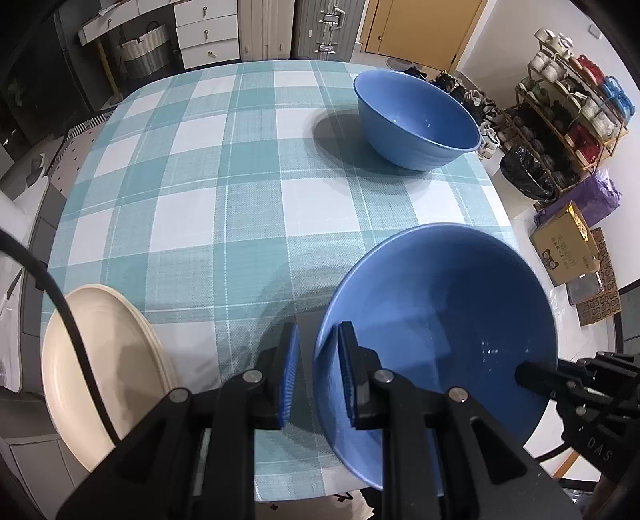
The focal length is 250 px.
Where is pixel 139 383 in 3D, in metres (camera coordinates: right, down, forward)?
(-0.161, 0.106, 0.159)

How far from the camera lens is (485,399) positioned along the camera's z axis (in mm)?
137

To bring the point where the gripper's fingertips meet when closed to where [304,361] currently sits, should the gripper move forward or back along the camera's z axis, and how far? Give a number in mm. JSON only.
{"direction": "forward", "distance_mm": 70}

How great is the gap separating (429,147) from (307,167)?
0.465 feet

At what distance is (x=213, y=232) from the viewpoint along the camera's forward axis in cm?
23.2

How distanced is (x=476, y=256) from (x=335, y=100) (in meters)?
0.332

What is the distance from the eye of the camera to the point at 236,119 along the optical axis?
0.296 m

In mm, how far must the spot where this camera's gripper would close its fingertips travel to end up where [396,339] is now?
82

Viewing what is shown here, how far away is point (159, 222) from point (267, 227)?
0.126 m

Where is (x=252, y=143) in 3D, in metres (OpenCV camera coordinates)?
(-0.084, -0.157, 0.281)

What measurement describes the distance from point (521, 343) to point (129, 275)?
0.368 m

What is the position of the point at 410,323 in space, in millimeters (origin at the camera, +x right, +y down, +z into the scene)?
(74, 46, 183)

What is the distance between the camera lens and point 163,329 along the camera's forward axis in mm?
192

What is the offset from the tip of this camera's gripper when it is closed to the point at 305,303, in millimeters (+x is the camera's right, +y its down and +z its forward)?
(-11, 0, 88)

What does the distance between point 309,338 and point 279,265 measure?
0.240 feet

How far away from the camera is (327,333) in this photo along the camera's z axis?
0.386 feet

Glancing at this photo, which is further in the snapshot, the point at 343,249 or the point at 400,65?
the point at 400,65

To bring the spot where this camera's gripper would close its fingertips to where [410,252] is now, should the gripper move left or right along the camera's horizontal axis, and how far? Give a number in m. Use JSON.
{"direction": "right", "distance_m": 0.061}

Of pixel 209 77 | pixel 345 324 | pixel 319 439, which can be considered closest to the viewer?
pixel 345 324

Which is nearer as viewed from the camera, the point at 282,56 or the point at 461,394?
the point at 461,394

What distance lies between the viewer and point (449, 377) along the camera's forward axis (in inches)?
6.83

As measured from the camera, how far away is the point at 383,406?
68mm

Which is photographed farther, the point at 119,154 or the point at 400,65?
the point at 400,65

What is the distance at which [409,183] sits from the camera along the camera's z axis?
0.936 feet

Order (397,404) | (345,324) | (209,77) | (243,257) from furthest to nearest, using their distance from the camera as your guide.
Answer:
1. (209,77)
2. (243,257)
3. (345,324)
4. (397,404)

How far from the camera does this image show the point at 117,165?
0.250 m

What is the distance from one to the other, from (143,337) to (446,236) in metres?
0.241
